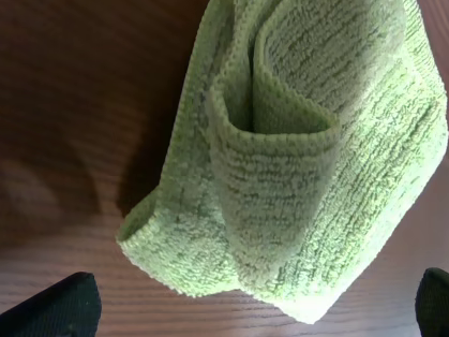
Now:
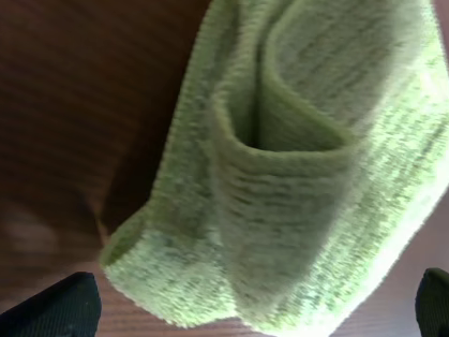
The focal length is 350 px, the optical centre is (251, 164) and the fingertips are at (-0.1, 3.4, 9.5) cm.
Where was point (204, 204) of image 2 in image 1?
[207, 186]
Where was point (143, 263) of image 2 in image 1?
[154, 238]
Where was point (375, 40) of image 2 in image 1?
[359, 32]
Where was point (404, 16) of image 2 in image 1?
[385, 9]
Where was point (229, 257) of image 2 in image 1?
[230, 229]
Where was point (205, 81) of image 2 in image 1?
[205, 75]
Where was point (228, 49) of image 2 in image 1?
[225, 46]
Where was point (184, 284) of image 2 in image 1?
[192, 257]
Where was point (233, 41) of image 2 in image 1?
[228, 38]
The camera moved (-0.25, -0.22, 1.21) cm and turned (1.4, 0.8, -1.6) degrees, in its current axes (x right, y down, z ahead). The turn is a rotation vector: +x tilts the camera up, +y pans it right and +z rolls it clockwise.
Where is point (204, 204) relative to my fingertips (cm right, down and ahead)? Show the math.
In image 1: (207, 186)
Lens distortion: small
With the camera's turn undone = (207, 186) rotated by (-1.4, -0.8, 1.6) degrees = (201, 193)
Parallax in y = 193 - 204 = -11 px
Pixels from centre = 193 - 164 = 29 px
Depth = (focal length · move down - pixels from centre · move ahead) / parallax = (350 · (-0.22) - 29 · 1.21) / (-11) = (-77 - 35.09) / (-11) = -112.09 / (-11) = 10.2 cm
Right of the camera = (x - centre x) · depth / focal length = (204 - 251) · 10.2 / 350 = -1.4 cm
Down from the camera = (y - centre y) · depth / focal length = (204 - 164) · 10.2 / 350 = 1.2 cm
From the fingertips = (right, down, depth) - fingertips = (-1.4, 1.2, 10.2) - (-0.1, 3.4, 9.5) = (-1.3, -2.2, 0.7) cm
Would closing now pinch that exact spot? no
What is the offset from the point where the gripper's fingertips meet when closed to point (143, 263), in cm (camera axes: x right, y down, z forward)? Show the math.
In image 1: (154, 238)
Lens distortion: small
With the camera's turn undone = (154, 238) rotated by (-1.4, -0.8, 1.6) degrees = (146, 244)
Parallax in y = 244 - 263 = -19 px
Pixels from centre = 244 - 164 = 80 px
Depth = (focal length · move down - pixels from centre · move ahead) / parallax = (350 · (-0.22) - 80 · 1.21) / (-19) = (-77 - 96.8) / (-19) = -173.8 / (-19) = 9.1 cm
Right of the camera = (x - centre x) · depth / focal length = (143 - 251) · 9.1 / 350 = -2.8 cm
Down from the camera = (y - centre y) · depth / focal length = (263 - 164) · 9.1 / 350 = 2.6 cm
From the fingertips = (right, down, depth) - fingertips = (-2.8, 2.6, 9.1) - (-0.1, 3.4, 9.5) = (-2.7, -0.8, -0.4) cm
Would closing now pinch that exact spot? maybe
